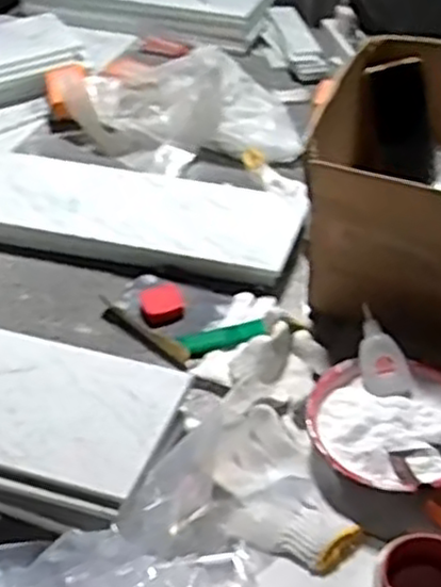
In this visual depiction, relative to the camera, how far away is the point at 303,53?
1394 millimetres

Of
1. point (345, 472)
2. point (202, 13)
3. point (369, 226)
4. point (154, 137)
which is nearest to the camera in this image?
point (345, 472)

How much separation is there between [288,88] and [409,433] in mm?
768

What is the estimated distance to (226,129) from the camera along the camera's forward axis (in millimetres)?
1173

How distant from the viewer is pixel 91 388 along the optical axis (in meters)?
0.75

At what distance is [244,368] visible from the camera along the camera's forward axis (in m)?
0.82

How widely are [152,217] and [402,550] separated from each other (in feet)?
1.89

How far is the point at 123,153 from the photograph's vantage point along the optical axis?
1.23 metres

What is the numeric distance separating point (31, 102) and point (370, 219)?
2.381 feet

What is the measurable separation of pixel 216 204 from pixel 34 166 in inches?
11.22

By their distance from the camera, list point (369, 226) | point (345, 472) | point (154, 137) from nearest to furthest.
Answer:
1. point (345, 472)
2. point (369, 226)
3. point (154, 137)

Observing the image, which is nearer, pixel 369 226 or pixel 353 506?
pixel 353 506

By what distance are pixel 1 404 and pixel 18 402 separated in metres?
0.02

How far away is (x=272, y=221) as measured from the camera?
39.26 inches

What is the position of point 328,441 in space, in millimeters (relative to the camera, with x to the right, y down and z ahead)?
(103, 141, 707)

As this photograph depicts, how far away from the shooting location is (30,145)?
1260 mm

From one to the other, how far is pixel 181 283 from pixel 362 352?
291 millimetres

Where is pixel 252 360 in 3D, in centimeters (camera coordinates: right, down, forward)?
(3.5, 7.3, 82.2)

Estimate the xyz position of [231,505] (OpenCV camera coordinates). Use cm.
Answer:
(1.0, 20.0, 70.3)

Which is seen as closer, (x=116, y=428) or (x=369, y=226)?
(x=116, y=428)

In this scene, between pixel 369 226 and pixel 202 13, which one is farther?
pixel 202 13

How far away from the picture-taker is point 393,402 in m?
0.74

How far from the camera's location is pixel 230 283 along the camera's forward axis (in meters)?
0.95
